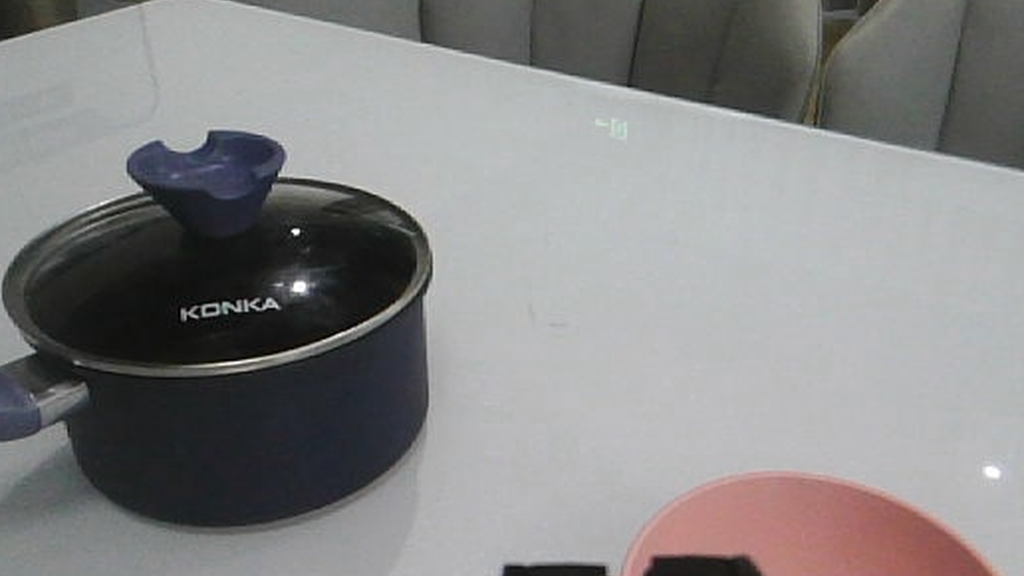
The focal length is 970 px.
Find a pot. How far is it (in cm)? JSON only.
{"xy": [221, 322], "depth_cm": 37.8}
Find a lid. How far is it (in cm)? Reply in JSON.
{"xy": [124, 290], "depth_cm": 39.0}
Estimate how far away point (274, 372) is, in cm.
37.2
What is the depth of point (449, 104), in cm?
86.0
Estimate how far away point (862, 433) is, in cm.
50.1
